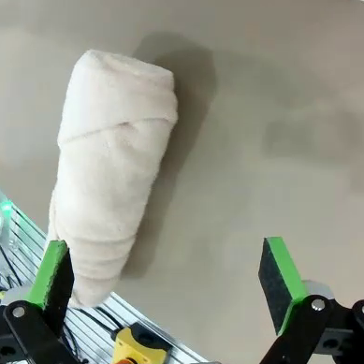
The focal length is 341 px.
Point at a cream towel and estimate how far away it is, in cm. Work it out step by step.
Pixel: (114, 185)
Edges: (57, 170), (149, 194)
Size in pixels = sqrt((149 - 57)^2 + (194 - 170)^2) = 95 px
True size ≈ 7.0 cm
Distance = focal length * true size / size in pixels = 341 * 7.0 / 95 = 25.1 cm
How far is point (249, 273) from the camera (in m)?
0.25
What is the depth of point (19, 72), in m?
0.37
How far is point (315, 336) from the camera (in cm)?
8.0
